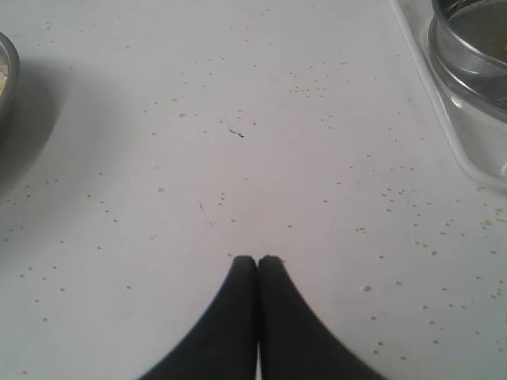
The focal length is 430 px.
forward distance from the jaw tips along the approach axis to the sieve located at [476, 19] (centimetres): 31.5
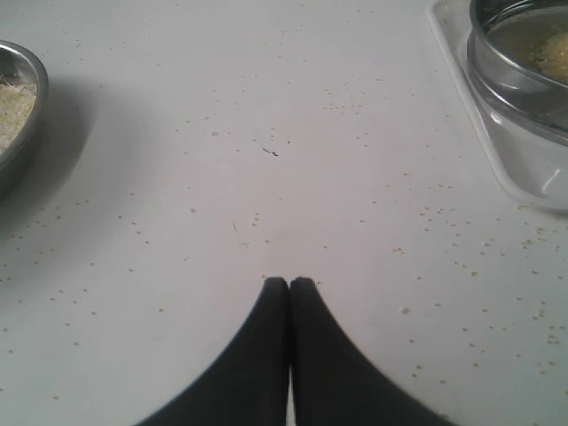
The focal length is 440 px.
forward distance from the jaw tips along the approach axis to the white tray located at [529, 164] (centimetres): 18.5
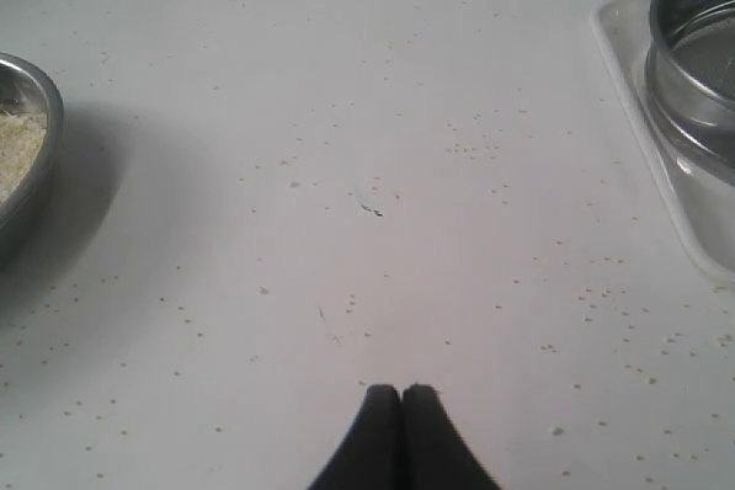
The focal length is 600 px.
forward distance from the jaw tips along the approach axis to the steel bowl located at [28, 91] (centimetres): 27.7
